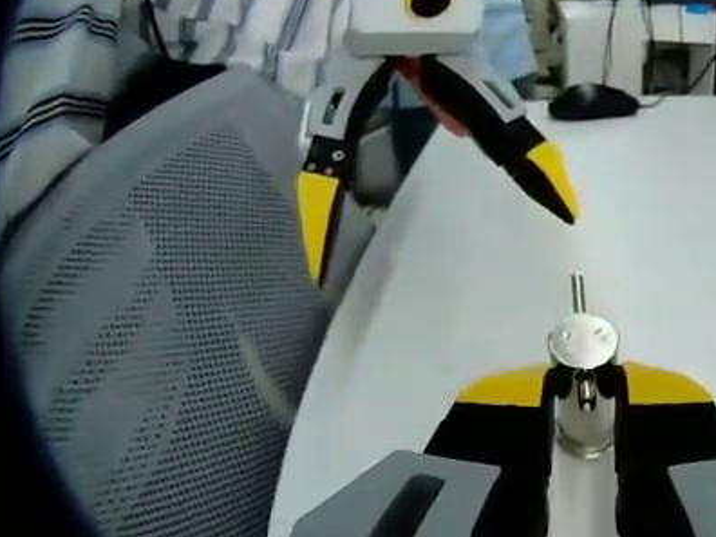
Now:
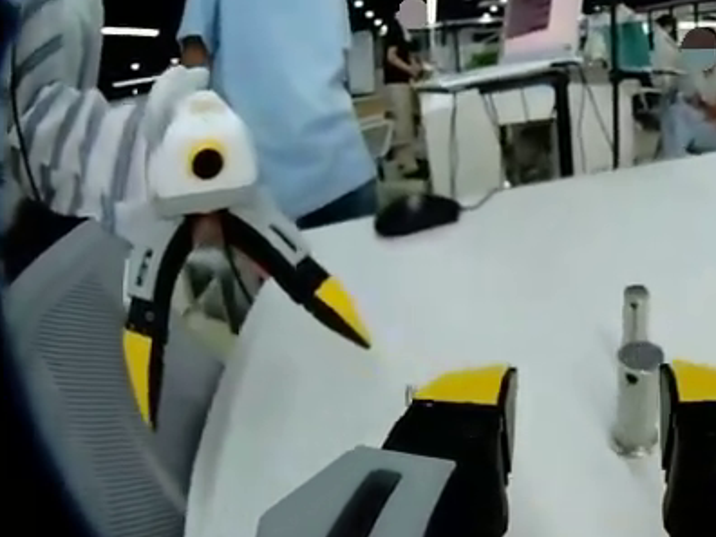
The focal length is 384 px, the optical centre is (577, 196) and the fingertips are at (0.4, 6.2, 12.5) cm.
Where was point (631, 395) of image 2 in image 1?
out of view
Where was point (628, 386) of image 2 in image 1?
out of view
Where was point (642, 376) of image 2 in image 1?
out of view
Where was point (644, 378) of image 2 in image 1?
out of view
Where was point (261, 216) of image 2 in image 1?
[474, 68]
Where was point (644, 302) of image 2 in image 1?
out of view
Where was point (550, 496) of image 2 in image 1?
out of view
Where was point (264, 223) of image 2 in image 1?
[477, 76]
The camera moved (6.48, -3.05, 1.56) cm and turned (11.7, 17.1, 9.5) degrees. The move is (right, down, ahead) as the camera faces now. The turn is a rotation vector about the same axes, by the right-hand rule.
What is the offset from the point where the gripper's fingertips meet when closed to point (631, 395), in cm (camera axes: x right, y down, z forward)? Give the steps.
Match in image 1: out of view, so can't triangulate
Depth ~ 13.9 cm
Right of the camera ~ 2.2 cm
Down from the camera ~ 8.0 cm
From the fingertips = (right, down, depth) - fingertips = (2.2, 8.0, 13.9) - (0.4, 6.2, 12.5) = (1.8, 1.8, 1.4) cm
Between the fingers? no
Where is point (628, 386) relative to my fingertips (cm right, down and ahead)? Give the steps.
Match in image 1: out of view, so can't triangulate
Depth ~ 13.7 cm
Right of the camera ~ 2.0 cm
Down from the camera ~ 7.5 cm
From the fingertips = (right, down, depth) - fingertips = (2.0, 7.5, 13.7) - (0.4, 6.2, 12.5) = (1.6, 1.3, 1.2) cm
Between the fingers? maybe
